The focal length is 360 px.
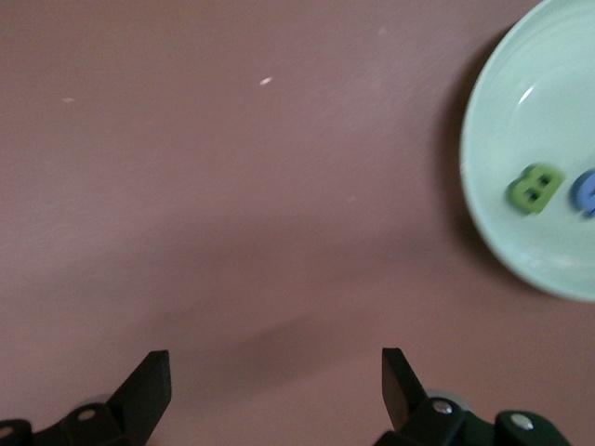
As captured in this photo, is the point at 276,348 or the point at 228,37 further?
the point at 276,348

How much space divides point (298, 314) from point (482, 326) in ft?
0.44

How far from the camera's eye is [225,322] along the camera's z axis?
26.1cm

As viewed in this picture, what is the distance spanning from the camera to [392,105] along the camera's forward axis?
9.37 inches

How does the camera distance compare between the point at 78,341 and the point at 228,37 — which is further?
the point at 78,341

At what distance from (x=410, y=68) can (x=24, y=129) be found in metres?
0.26

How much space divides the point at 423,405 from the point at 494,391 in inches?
8.19

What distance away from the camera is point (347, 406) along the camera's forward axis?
0.27 meters

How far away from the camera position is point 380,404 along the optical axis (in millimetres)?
269

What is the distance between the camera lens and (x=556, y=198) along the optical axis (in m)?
0.24

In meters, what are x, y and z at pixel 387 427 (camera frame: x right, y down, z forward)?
(0.067, 0.155, 0.272)

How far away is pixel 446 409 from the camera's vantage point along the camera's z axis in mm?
101

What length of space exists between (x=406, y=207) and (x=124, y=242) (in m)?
0.20

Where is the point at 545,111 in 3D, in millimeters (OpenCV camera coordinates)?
(162, -75, 235)

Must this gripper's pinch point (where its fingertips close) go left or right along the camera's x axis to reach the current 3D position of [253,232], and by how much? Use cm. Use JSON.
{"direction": "left", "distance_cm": 2.1}

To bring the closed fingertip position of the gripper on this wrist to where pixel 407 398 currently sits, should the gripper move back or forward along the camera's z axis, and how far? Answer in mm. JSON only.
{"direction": "back", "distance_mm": 50}

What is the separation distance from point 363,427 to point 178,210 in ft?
0.70

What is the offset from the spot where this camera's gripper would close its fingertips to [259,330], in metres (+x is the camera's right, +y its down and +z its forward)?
(-0.018, 0.017, 0.098)

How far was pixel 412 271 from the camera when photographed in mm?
254

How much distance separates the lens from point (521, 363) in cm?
26.4

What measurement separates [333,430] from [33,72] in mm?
330

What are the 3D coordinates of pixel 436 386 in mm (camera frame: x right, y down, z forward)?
(102, 121, 267)

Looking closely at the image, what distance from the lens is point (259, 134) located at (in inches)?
9.50

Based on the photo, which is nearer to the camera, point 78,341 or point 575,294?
point 575,294

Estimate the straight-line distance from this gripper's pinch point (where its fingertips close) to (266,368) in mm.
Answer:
113
